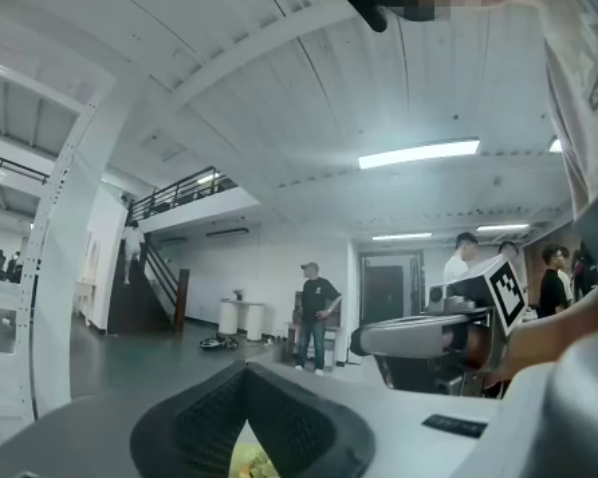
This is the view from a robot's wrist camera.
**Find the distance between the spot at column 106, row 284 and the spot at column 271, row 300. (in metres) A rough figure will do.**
3.07 m.

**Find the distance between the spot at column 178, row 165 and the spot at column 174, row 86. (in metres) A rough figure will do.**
6.32 m.

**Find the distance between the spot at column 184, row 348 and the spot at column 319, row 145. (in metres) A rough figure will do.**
3.31 m.

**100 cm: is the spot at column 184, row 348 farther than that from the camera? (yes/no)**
Yes.

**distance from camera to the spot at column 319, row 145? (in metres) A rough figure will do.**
2.38 m.

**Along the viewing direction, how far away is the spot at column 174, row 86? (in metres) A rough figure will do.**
1.41 m.

